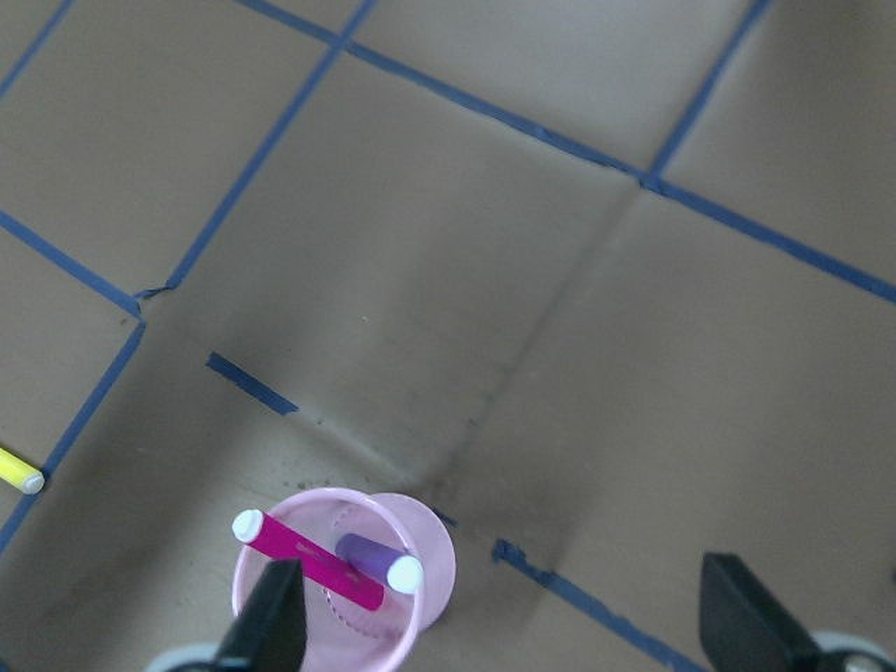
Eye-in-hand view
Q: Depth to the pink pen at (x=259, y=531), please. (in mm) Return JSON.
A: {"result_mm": 281}
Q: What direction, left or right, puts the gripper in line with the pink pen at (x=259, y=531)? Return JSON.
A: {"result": "left"}
